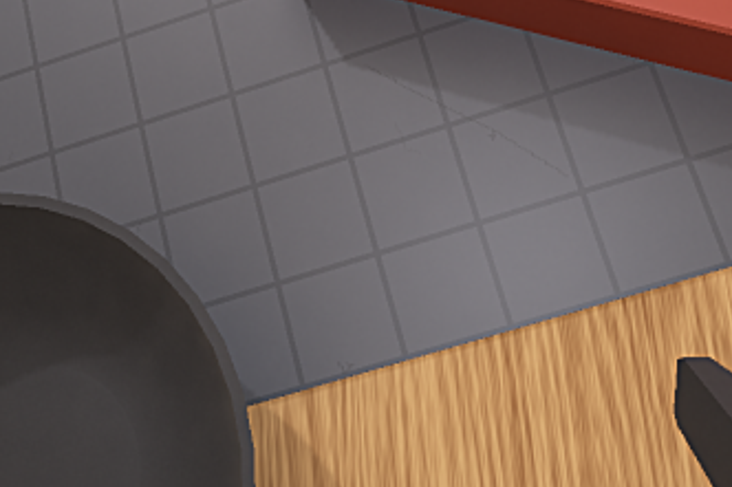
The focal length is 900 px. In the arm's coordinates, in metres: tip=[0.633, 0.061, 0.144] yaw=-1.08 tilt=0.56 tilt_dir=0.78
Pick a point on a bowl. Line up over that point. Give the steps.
Bowl: at (5, 457)
Going straight down, the gripper lands at: (409, 389)
Offset right in the picture ≈ -0.110 m
Offset up in the picture ≈ -0.014 m
Picture right, in the arm's axes = (cos(yaw), sin(yaw)) = (cos(-1.08), sin(-1.08)) = (0.471, -0.882)
Picture up, in the arm's axes = (-sin(yaw), cos(yaw)) = (0.882, 0.471)
Move = offset right * picture right + offset up * picture up = -0.110 * (0.471, -0.882) + (-0.014) * (0.882, 0.471) = (-0.064, 0.090) m
Goal = tip + move = (0.633, 0.061) + (-0.064, 0.090) = (0.569, 0.151) m
Length of the move = sqrt((-0.064)^2 + 0.090^2) = 0.110 m
Lined up already (within 0.02 m)? 0.110 >= 0.02, so no
